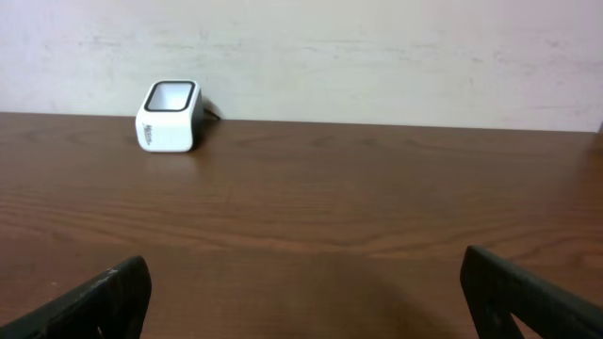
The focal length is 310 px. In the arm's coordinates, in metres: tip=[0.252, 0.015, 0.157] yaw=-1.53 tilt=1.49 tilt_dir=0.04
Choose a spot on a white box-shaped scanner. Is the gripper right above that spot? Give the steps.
White box-shaped scanner: at (164, 117)
Spot straight below the gripper: below the picture
Gap right in the picture ≈ -0.212 m
Gap up in the picture ≈ 0.385 m
Picture right, in the arm's axes = (cos(yaw), sin(yaw)) = (cos(-1.53), sin(-1.53)) = (0.041, -0.999)
Picture up, in the arm's axes = (-sin(yaw), cos(yaw)) = (0.999, 0.041)
Move = gap right × picture right + gap up × picture up = -0.212 × (0.041, -0.999) + 0.385 × (0.999, 0.041) = (0.376, 0.228) m
New position = tip + move = (0.252, 0.015) + (0.376, 0.228) = (0.628, 0.243) m
Distance to move = √(0.376² + 0.228²) = 0.440 m
Lined up (within 0.02 m)? 0.440 ≥ 0.02, so no
